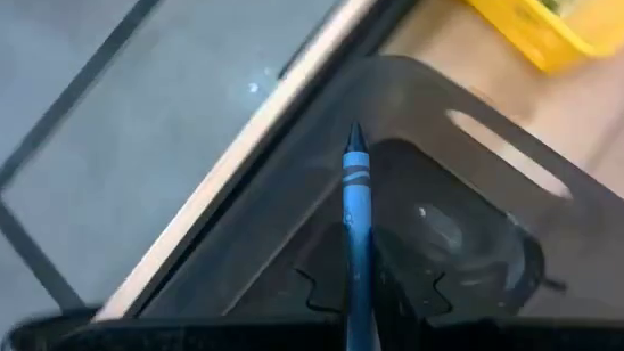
the surface at (386, 278) range from camera ... 76 millimeters
the grey bin at (528, 243)–the surface at (70, 184) distance ... 1422 millimeters
the grey bin at (528, 243) z-depth ... 195 millimeters
range to the blue crayon at (355, 237) ... 95 millimeters
less depth (the surface at (134, 258) vs the surface at (165, 286)) ... The surface at (165, 286)
